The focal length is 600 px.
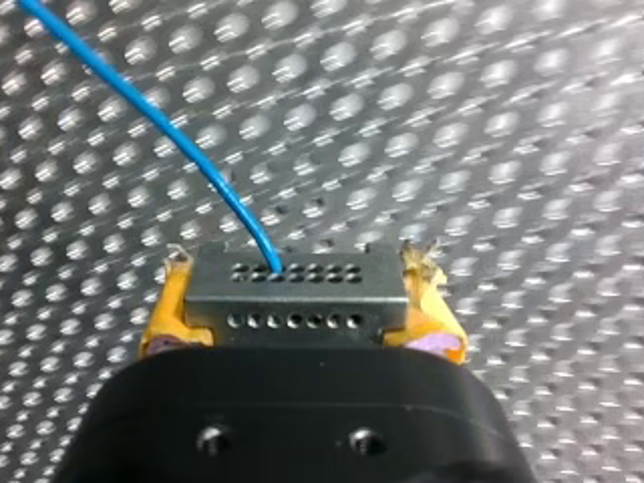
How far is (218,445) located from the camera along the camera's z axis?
7.6 cm

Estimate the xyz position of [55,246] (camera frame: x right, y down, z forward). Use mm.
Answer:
(-132, 2, 293)

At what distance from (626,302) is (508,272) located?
0.176 ft

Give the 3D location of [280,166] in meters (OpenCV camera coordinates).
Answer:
(-0.018, -0.033, 0.265)

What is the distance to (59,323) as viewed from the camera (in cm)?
31.1

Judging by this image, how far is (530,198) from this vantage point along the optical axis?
0.856 feet

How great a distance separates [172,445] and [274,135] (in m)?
0.200

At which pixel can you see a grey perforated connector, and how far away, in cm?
(296, 276), 12.3 cm

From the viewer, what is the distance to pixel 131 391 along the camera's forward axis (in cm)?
8.1

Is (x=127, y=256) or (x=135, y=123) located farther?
(x=127, y=256)

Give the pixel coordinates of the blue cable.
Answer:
(172, 129)

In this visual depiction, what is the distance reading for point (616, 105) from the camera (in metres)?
0.242

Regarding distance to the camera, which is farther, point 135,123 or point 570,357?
point 570,357

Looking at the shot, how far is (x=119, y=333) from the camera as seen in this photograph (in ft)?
1.016

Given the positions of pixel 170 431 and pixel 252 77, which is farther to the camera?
pixel 252 77

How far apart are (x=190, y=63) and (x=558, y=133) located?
15.4 cm

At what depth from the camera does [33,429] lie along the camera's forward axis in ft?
1.123

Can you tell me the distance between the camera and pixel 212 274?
0.123 meters

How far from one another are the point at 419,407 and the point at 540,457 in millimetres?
268
